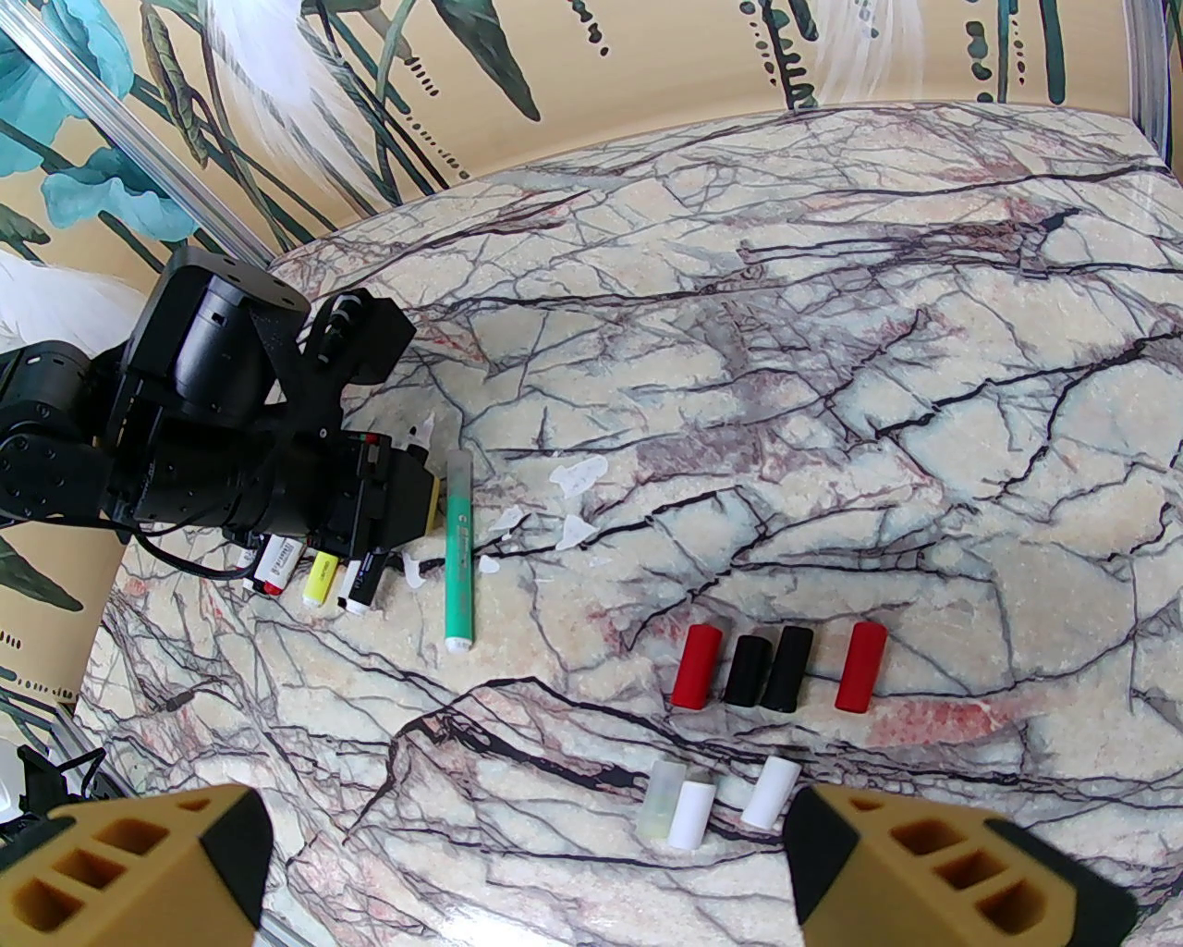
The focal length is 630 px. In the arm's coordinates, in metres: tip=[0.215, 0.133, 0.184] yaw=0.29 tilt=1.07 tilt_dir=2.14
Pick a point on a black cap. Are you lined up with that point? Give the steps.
Black cap: pixel (750, 666)
Going straight down, the gripper lands at: (739, 787)
Gap right in the picture ≈ 0.010 m
Gap up in the picture ≈ 0.054 m
Picture right, in the arm's axes = (cos(yaw), sin(yaw)) = (cos(0.29), sin(0.29)) = (0.958, 0.286)
Picture up, in the arm's axes = (-sin(yaw), cos(yaw)) = (-0.286, 0.958)
Move = gap right × picture right + gap up × picture up = 0.010 × (0.958, 0.286) + 0.054 × (-0.286, 0.958) = (-0.006, 0.055) m
Goal = tip + move = (0.215, 0.133) + (-0.006, 0.055) = (0.209, 0.188) m
Distance to move = √((-0.006)² + 0.055²) = 0.055 m
Lined up (within 0.02 m)? 0.055 ≥ 0.02, so no
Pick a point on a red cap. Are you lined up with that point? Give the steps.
Red cap: pixel (704, 639)
Going straight down, the gripper lands at: (739, 787)
Gap right in the picture ≈ -0.009 m
Gap up in the picture ≈ 0.069 m
Picture right, in the arm's axes = (cos(yaw), sin(yaw)) = (cos(0.29), sin(0.29)) = (0.958, 0.286)
Picture up, in the arm's axes = (-sin(yaw), cos(yaw)) = (-0.286, 0.958)
Move = gap right × picture right + gap up × picture up = -0.009 × (0.958, 0.286) + 0.069 × (-0.286, 0.958) = (-0.028, 0.064) m
Goal = tip + move = (0.215, 0.133) + (-0.028, 0.064) = (0.187, 0.197) m
Distance to move = √((-0.028)² + 0.064²) = 0.070 m
Lined up (within 0.02 m)? 0.070 ≥ 0.02, so no
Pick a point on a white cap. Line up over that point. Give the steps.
White cap: pixel (778, 777)
Going straight down, the gripper lands at: (739, 787)
Gap right in the picture ≈ 0.020 m
Gap up in the picture ≈ 0.003 m
Picture right, in the arm's axes = (cos(yaw), sin(yaw)) = (cos(0.29), sin(0.29)) = (0.958, 0.286)
Picture up, in the arm's axes = (-sin(yaw), cos(yaw)) = (-0.286, 0.958)
Move = gap right × picture right + gap up × picture up = 0.020 × (0.958, 0.286) + 0.003 × (-0.286, 0.958) = (0.018, 0.009) m
Goal = tip + move = (0.215, 0.133) + (0.018, 0.009) = (0.233, 0.142) m
Distance to move = √(0.018² + 0.009²) = 0.02012 m
Already lined up (within 0.02 m)? 0.02012 ≥ 0.02, so no
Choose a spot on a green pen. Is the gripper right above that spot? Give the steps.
Green pen: pixel (457, 560)
Going straight down, the gripper lands at: (739, 787)
Gap right in the picture ≈ -0.147 m
Gap up in the picture ≈ 0.139 m
Picture right, in the arm's axes = (cos(yaw), sin(yaw)) = (cos(0.29), sin(0.29)) = (0.958, 0.286)
Picture up, in the arm's axes = (-sin(yaw), cos(yaw)) = (-0.286, 0.958)
Move = gap right × picture right + gap up × picture up = -0.147 × (0.958, 0.286) + 0.139 × (-0.286, 0.958) = (-0.181, 0.091) m
Goal = tip + move = (0.215, 0.133) + (-0.181, 0.091) = (0.034, 0.224) m
Distance to move = √((-0.181)² + 0.091²) = 0.203 m
Lined up (within 0.02 m)? 0.203 ≥ 0.02, so no
